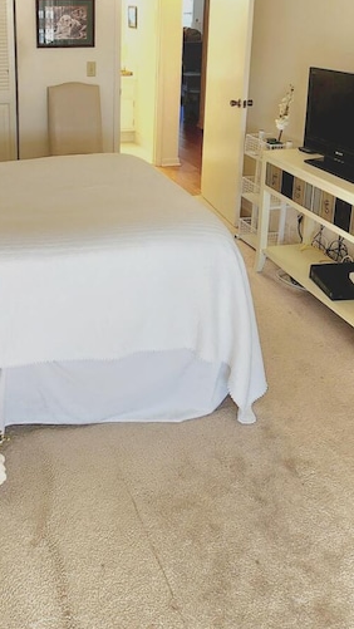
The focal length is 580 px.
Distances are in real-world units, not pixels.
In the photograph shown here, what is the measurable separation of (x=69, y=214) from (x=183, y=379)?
2.63 feet

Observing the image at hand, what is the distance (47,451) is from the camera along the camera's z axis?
227 centimetres

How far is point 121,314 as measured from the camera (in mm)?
2164

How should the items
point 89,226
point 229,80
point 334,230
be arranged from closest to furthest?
1. point 89,226
2. point 334,230
3. point 229,80

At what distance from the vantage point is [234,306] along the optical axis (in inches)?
90.1

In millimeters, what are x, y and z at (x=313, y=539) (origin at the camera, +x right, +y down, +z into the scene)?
(391, 634, 2047)

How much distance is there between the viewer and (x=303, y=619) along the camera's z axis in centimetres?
182

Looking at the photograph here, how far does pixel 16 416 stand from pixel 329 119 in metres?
2.16

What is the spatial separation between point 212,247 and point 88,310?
517 millimetres

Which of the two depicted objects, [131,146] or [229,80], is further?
[131,146]

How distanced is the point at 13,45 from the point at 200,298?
2.76m

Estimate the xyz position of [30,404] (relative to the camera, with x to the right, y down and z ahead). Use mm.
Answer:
(-566, 323, 2322)

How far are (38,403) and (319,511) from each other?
1026mm

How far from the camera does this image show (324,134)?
3146 millimetres

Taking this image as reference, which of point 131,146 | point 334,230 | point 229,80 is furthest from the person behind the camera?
point 131,146

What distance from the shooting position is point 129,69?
6558 millimetres

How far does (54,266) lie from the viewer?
80.0 inches

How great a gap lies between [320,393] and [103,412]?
945mm

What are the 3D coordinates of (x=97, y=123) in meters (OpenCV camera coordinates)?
(-0.59, -1.42, 4.13)

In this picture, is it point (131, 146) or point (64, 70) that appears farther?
point (131, 146)

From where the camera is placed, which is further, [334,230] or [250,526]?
[334,230]

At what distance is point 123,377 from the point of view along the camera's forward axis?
236 centimetres

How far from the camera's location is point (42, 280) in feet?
6.67
